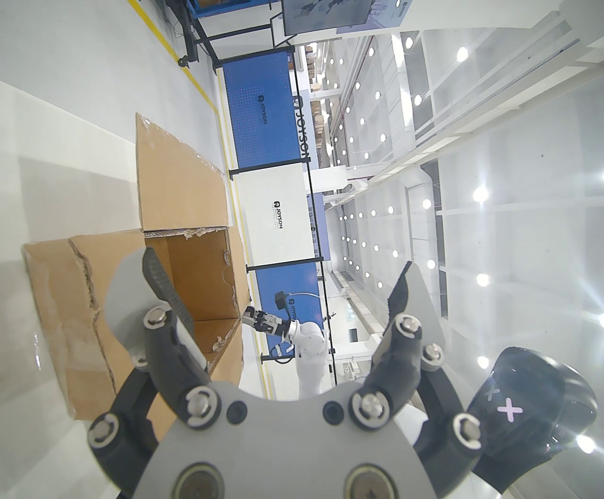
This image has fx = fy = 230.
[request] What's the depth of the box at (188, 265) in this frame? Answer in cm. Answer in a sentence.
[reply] The range from the camera to the box at (188, 265) is 54.3 cm.
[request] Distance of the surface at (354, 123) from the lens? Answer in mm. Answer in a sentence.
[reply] Relative to the camera, the surface at (354, 123) sits at a depth of 6655 mm.
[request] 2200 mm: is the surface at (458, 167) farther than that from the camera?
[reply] Yep
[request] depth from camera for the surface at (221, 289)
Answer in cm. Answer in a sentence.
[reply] From the viewpoint of this photo, the surface at (221, 289) is 54.8 cm away.
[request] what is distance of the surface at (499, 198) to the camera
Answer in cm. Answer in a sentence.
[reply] The depth of the surface at (499, 198) is 363.5 cm.
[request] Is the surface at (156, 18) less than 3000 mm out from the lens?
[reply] Yep
